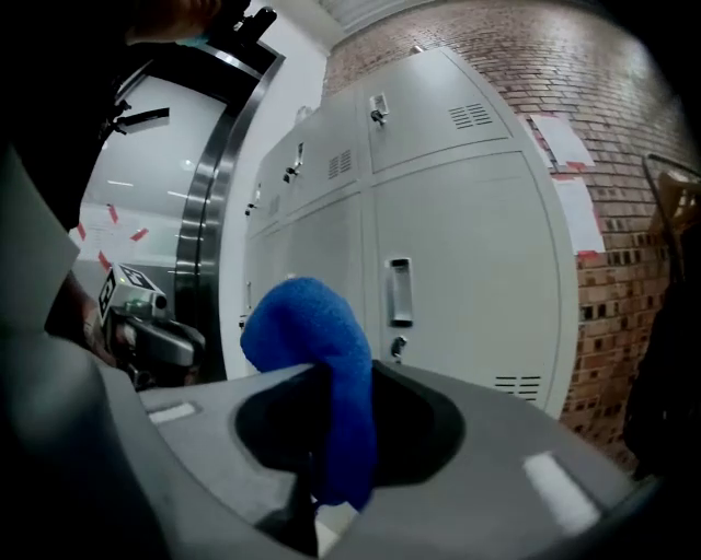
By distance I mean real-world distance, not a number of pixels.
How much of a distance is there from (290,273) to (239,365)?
0.553 metres

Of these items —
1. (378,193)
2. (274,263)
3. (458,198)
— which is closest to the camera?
(458,198)

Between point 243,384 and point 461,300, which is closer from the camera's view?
point 243,384

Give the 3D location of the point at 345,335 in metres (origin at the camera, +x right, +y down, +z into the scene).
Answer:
(-0.003, 0.034, 0.096)

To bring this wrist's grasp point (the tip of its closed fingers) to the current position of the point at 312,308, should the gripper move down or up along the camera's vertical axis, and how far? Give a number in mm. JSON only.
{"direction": "up", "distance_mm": 35}

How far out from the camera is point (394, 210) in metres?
0.267

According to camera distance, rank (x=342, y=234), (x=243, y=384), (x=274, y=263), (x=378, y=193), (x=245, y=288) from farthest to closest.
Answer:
(x=245, y=288), (x=274, y=263), (x=342, y=234), (x=378, y=193), (x=243, y=384)

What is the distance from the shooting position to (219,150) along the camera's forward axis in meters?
0.566

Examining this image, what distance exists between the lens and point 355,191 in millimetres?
319

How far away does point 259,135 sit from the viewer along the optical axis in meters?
0.693

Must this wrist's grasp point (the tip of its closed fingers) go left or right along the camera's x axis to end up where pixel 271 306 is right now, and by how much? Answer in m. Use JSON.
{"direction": "left", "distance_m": 0.044}

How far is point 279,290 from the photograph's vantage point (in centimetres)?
10.1

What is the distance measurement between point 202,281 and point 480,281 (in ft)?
2.755

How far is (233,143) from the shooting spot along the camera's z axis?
0.599 metres

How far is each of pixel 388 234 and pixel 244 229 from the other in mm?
703

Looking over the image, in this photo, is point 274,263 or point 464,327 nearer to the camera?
point 464,327

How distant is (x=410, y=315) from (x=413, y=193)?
0.200 m

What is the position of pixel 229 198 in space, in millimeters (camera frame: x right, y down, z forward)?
(-566, -377, 628)

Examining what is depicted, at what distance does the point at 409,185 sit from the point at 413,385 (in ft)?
0.950

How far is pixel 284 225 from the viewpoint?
470 mm

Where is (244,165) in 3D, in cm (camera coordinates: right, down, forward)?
(-54.0, -58.0, 66.3)

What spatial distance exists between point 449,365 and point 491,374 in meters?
0.061

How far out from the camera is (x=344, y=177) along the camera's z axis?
340 mm

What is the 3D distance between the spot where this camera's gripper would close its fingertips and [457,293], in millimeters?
187

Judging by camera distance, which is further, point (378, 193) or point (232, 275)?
point (232, 275)

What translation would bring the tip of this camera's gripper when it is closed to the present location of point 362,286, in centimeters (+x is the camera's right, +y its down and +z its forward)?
(2.8, -4.0, 19.1)

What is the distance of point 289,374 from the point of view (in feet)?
0.247
